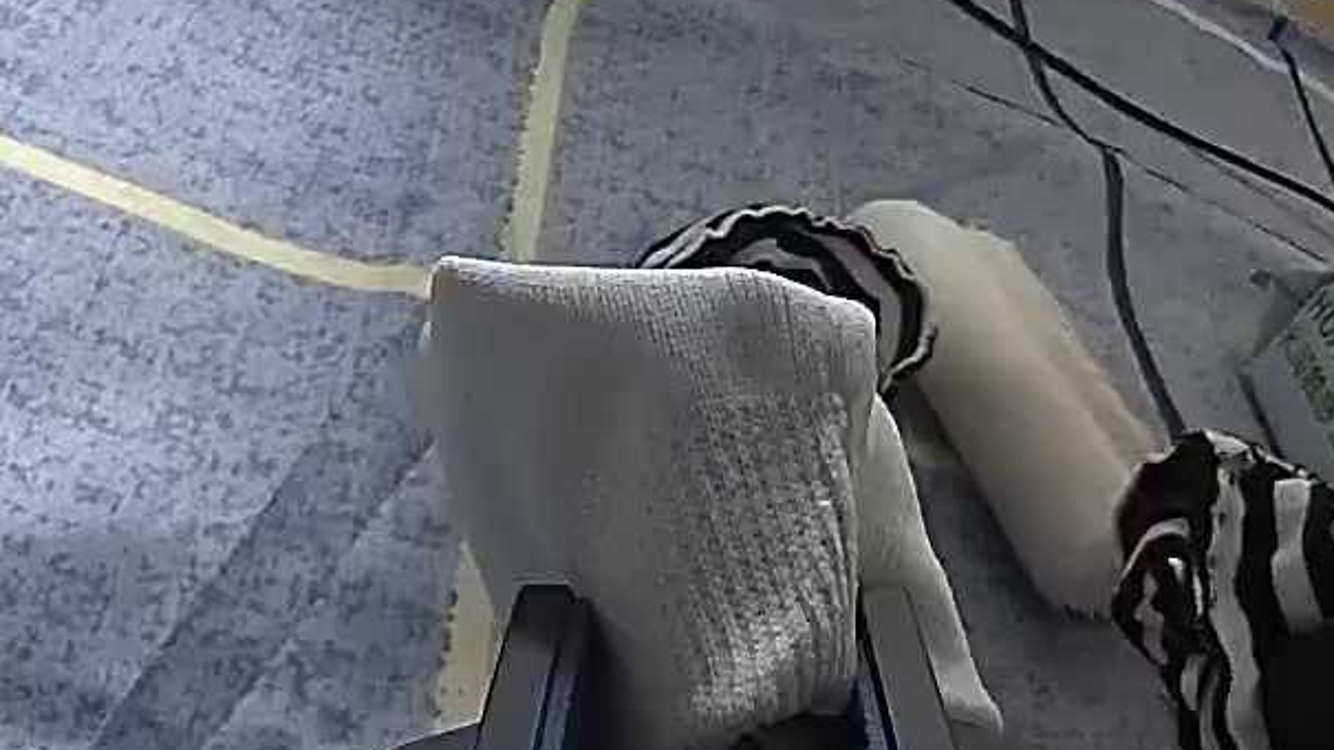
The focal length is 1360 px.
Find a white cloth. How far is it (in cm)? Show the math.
Position in the image: (675, 442)
Edge pixels: (477, 566), (898, 434)
Apparent span = √((898 - 477)² + (566 - 434)²) = 441 px
Real span ≈ 4.0 cm
Depth = focal length × real span / apparent span = 1360 × 4.0 / 441 = 12.3 cm
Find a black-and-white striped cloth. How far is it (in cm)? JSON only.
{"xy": [1238, 561], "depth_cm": 16.6}
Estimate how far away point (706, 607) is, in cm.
10.6
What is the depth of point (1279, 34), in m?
0.597
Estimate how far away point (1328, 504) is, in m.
0.163
